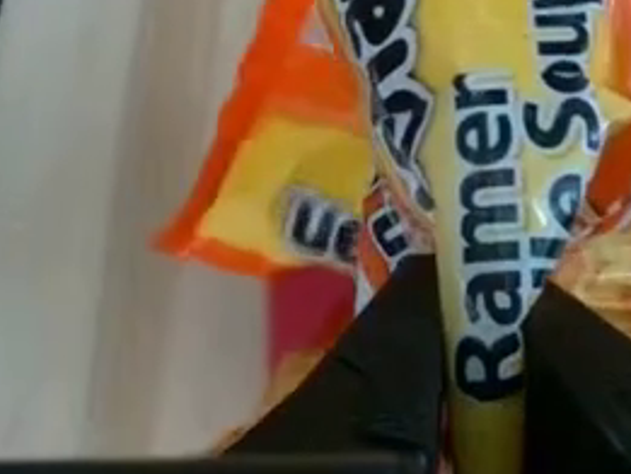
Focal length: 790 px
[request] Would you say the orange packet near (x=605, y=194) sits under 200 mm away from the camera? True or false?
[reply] true
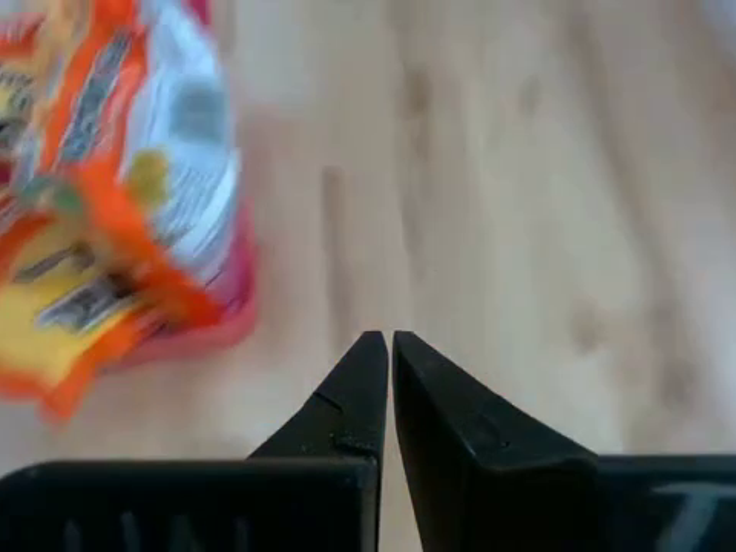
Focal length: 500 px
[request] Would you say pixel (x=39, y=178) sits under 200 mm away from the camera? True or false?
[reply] true
